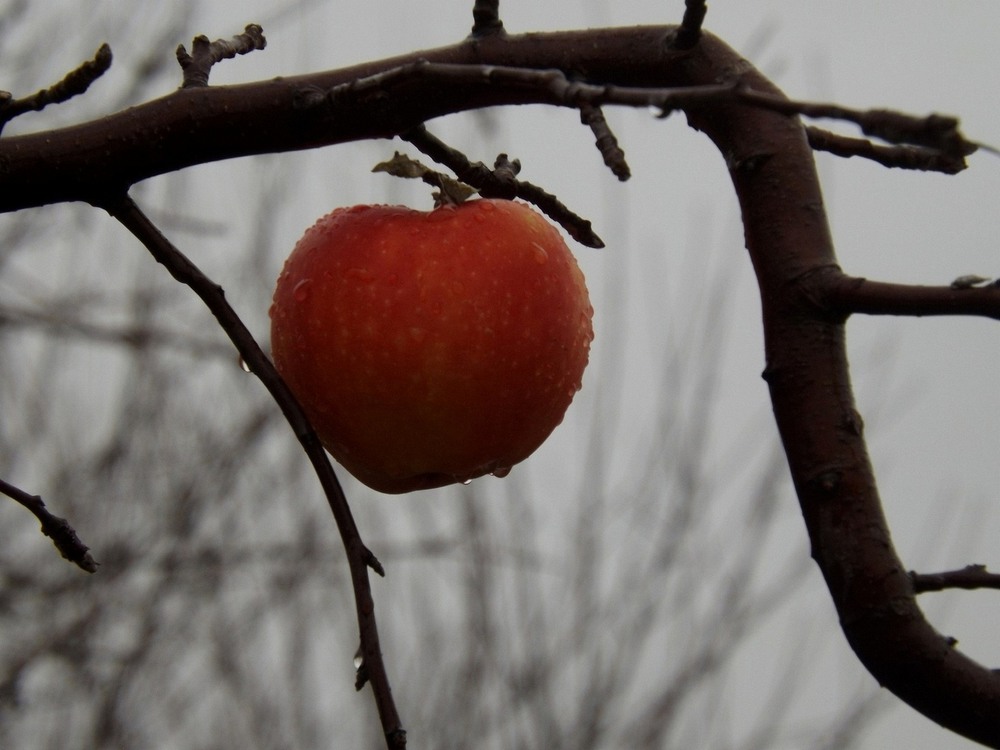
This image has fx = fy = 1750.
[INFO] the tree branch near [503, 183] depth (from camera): 42.1 cm.
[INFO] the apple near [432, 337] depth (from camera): 42.9 cm.
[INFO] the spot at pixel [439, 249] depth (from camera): 44.0 cm.
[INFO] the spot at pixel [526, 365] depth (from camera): 44.1 cm.
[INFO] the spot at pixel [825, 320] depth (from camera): 35.2 cm.
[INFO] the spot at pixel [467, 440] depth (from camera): 44.7 cm.
